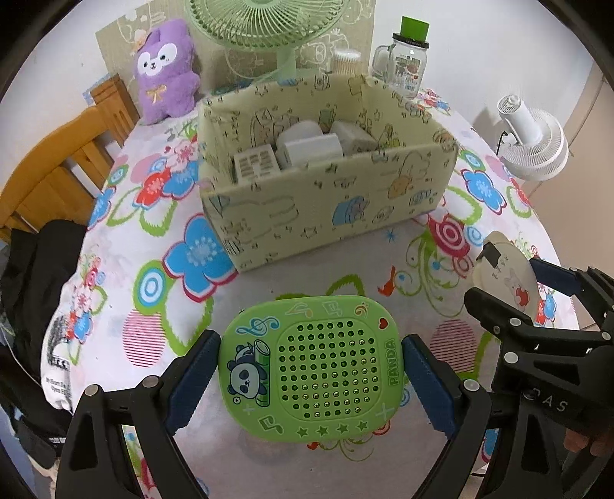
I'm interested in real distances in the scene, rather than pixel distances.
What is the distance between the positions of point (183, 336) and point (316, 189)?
0.542ft

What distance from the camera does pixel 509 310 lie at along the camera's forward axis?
9.2cm

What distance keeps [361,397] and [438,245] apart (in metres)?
0.185

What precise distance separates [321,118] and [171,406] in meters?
0.292

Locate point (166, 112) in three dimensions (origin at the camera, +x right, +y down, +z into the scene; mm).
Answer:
(-279, -305, 322)

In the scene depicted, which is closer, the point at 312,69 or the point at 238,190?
the point at 238,190

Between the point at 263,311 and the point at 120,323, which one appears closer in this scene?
the point at 263,311

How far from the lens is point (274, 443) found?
0.484 feet

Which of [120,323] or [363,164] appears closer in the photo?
[363,164]

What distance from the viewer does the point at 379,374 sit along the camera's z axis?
101 millimetres

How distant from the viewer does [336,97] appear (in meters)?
0.217

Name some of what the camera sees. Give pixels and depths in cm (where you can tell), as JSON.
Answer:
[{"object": "green panda box", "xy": [311, 369], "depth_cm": 10.3}, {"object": "cream cartoon-print storage box", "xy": [326, 203], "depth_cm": 15.3}, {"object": "wooden chair", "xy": [57, 165]}, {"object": "white fan", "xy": [533, 142]}, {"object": "purple plush", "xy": [165, 73]}]

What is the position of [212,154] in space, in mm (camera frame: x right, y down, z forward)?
(-70, -81, 145)

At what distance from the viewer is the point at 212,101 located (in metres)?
0.178

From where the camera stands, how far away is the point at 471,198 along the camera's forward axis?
24.9cm

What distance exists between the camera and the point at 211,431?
149 mm

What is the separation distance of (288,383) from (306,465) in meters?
0.112

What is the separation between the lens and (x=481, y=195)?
25.4 cm
